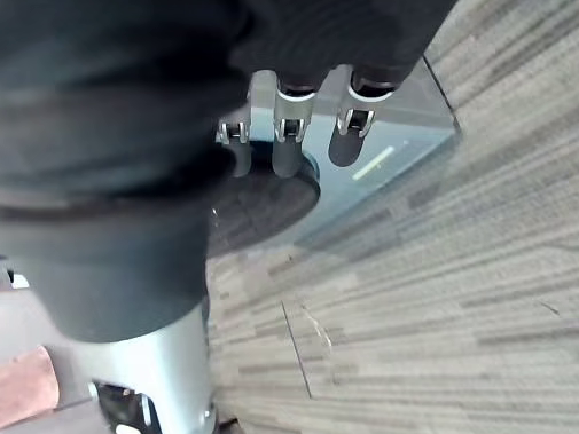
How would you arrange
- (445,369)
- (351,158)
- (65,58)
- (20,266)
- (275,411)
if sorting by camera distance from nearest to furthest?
(65,58), (20,266), (351,158), (445,369), (275,411)

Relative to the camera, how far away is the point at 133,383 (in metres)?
0.094

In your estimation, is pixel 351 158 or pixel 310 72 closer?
pixel 310 72

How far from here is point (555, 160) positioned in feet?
1.760

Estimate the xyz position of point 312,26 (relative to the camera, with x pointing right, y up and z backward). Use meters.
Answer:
(0.004, 0.034, -0.063)

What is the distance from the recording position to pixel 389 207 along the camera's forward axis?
76.2cm

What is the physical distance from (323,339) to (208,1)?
3.361ft

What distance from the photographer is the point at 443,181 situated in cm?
66.3

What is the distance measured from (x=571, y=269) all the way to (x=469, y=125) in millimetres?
267

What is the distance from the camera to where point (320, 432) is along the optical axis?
1.077 metres

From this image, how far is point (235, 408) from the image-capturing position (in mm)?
1532

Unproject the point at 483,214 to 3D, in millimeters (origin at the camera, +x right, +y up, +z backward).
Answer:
(330, 4, -623)

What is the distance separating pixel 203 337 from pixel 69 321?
0.110 ft

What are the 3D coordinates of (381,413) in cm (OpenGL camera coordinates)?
(22.3, -48.5, -88.1)

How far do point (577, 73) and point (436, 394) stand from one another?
0.632m

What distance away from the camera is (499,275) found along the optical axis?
62.4 cm

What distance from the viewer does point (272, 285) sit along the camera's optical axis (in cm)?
115.5

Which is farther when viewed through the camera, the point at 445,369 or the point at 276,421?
the point at 276,421

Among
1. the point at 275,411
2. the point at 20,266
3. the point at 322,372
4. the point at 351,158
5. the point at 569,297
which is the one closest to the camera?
the point at 20,266

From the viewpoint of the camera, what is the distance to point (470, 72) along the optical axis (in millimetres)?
595

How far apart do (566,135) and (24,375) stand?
187.4cm

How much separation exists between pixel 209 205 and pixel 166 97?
0.023m

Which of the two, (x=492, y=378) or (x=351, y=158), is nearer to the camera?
(x=351, y=158)
